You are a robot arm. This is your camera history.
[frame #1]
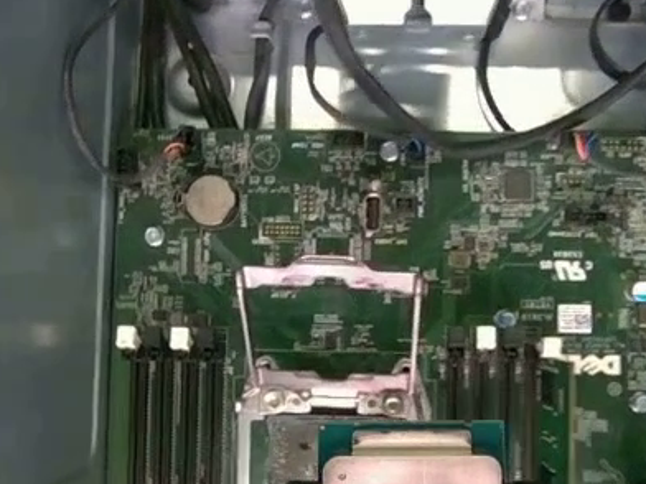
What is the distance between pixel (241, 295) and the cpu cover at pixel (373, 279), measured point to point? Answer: about 50 mm
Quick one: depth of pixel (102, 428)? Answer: about 262 mm
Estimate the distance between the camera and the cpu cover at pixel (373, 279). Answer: about 246 mm
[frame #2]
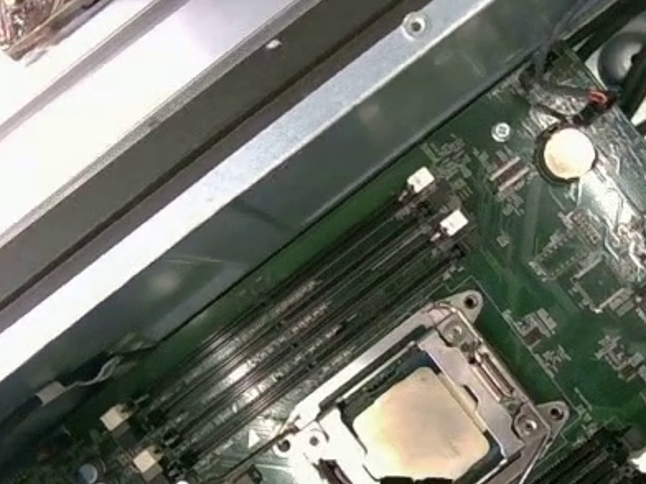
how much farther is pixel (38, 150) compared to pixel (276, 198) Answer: about 115 mm
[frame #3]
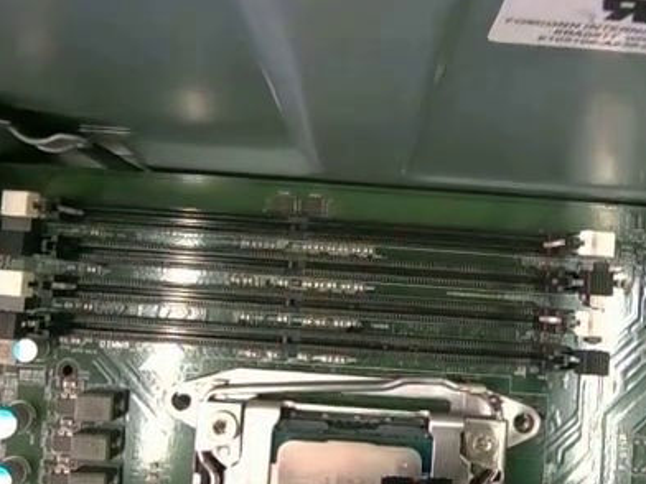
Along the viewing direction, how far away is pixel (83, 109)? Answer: about 150 mm
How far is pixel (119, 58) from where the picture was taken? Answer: about 110 mm
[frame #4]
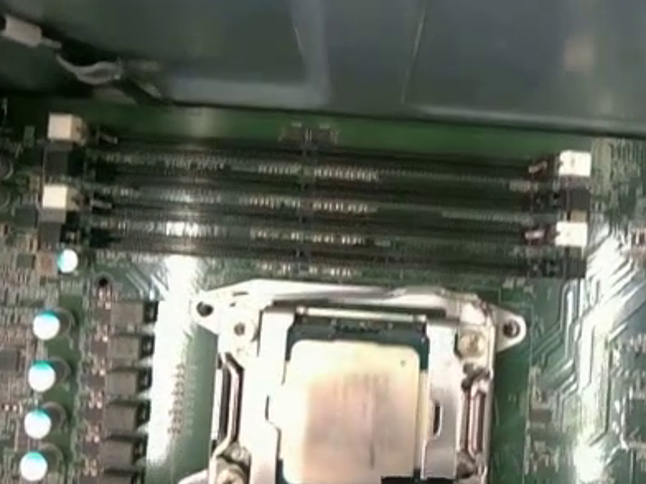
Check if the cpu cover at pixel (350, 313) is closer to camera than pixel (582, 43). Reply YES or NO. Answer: NO
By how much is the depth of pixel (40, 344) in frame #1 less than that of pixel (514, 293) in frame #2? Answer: 34 mm
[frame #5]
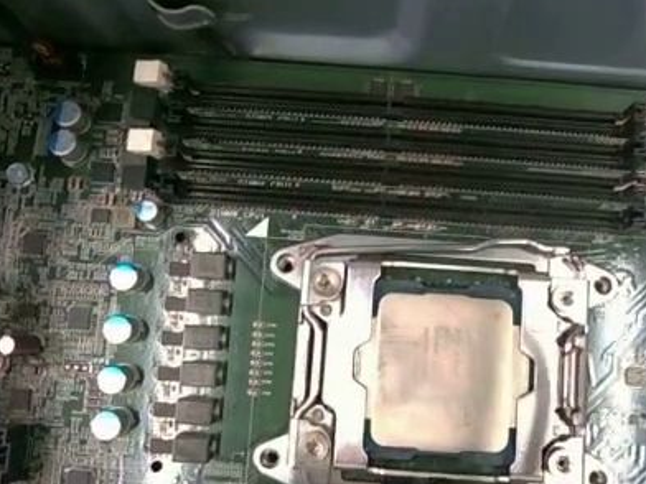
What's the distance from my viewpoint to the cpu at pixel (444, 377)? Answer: about 179 mm
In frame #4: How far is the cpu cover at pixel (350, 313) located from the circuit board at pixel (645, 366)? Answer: about 93 mm
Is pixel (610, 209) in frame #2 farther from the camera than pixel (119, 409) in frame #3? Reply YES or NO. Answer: YES
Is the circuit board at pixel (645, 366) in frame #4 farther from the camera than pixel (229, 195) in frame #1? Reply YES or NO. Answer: NO
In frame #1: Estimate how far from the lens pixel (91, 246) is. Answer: about 258 mm
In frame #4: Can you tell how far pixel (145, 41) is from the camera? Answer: about 173 mm
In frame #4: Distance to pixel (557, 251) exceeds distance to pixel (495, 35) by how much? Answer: about 47 mm
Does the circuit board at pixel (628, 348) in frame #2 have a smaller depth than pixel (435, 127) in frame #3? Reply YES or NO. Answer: NO
